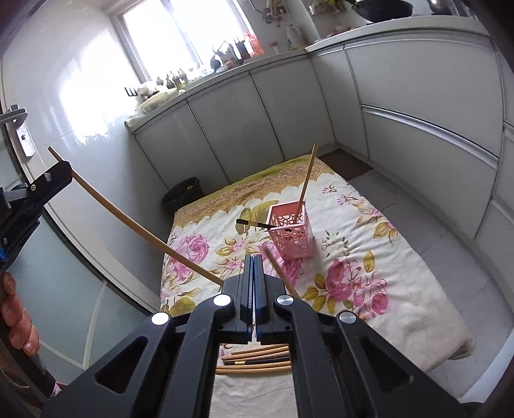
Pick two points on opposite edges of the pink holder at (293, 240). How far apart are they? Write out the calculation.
True size ~ 11.9 cm
Edges: (284, 203), (296, 258)
Size in the image = sqrt((296 - 284)**2 + (258 - 203)**2) = 56 px
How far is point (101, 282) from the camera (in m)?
0.382
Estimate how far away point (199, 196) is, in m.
1.071
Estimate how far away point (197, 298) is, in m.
0.422
